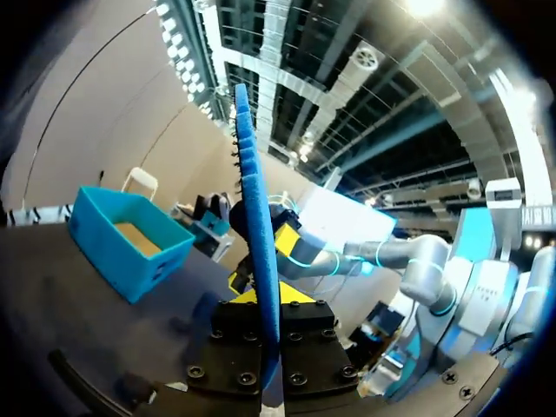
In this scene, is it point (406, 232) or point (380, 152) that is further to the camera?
point (406, 232)

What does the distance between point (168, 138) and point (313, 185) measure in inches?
80.27

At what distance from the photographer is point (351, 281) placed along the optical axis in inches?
85.77

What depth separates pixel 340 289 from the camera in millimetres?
2153

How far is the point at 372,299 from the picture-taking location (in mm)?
2170

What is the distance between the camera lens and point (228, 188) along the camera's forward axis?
2455 millimetres

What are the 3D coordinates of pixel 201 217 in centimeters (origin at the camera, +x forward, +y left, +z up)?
(189.8, 81.1, -4.8)

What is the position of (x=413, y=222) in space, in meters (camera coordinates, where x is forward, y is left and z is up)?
(5.706, -5.373, -0.374)

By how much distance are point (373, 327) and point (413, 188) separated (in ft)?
16.979

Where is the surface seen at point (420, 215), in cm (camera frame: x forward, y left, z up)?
(554.9, -558.9, -10.2)

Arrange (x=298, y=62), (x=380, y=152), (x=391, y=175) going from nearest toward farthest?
(x=298, y=62) → (x=380, y=152) → (x=391, y=175)

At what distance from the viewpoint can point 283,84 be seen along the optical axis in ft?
14.115

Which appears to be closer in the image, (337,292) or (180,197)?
(337,292)

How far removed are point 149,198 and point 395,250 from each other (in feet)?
8.797

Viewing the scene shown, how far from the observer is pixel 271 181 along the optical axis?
8.025ft

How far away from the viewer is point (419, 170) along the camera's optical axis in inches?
171.11

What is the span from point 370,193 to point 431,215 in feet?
8.992

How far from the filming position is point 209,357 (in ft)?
0.171

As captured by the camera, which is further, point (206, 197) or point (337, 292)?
point (337, 292)

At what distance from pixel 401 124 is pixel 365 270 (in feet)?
13.811

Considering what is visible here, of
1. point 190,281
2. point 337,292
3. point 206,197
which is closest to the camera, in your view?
point 190,281

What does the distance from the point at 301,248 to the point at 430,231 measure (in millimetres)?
7629

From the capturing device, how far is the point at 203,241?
6.352ft
